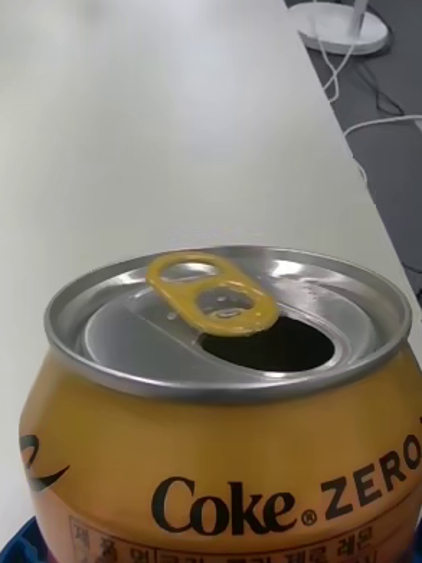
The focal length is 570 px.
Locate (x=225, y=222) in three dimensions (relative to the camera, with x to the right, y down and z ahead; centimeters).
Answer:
(0.9, -3.7, 36.0)

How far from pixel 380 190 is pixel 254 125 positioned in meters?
1.38

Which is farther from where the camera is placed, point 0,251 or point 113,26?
point 113,26

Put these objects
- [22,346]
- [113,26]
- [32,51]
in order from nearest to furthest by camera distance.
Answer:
[22,346] < [32,51] < [113,26]

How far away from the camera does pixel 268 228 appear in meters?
0.36

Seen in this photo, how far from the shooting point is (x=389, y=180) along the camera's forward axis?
1.77m

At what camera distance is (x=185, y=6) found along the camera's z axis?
0.61 meters

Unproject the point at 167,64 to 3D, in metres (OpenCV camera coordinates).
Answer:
(-0.037, -0.190, 0.512)

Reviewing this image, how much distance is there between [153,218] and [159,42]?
259 mm

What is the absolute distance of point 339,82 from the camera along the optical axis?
2.21 metres

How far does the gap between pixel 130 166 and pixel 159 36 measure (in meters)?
0.22

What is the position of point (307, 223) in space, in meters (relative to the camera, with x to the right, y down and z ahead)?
(0.062, -0.037, 0.366)

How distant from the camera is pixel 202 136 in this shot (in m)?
0.43

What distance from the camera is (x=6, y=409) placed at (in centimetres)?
25.2

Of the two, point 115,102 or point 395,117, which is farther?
point 395,117

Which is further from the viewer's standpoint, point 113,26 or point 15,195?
point 113,26

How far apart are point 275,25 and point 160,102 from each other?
0.21m

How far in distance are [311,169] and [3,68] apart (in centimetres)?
27.0

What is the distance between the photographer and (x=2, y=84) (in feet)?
1.52

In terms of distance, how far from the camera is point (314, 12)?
247.4 centimetres

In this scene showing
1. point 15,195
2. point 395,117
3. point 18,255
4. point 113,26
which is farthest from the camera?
point 395,117

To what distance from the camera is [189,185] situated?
38.6cm

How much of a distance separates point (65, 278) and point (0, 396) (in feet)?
0.26
